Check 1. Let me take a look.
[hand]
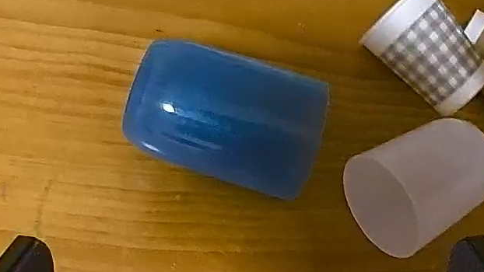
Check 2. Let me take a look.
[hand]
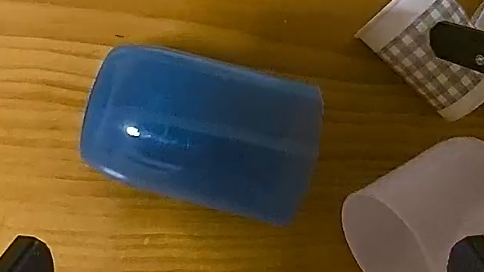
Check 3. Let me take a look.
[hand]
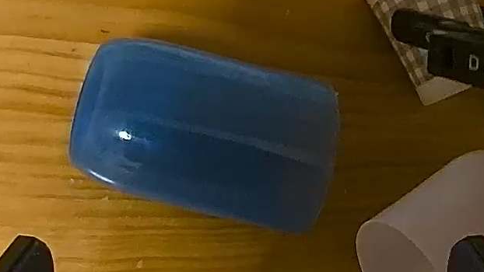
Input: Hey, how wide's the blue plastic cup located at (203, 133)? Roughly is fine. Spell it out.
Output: Sixty-two millimetres.
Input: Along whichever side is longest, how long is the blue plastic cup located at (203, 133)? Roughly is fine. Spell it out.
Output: One hundred one millimetres.
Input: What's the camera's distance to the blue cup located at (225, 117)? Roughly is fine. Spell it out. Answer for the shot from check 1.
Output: Two hundred forty-five millimetres.
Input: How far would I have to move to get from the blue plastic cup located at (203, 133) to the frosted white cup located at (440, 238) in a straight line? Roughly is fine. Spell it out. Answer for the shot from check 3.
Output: One hundred ten millimetres.
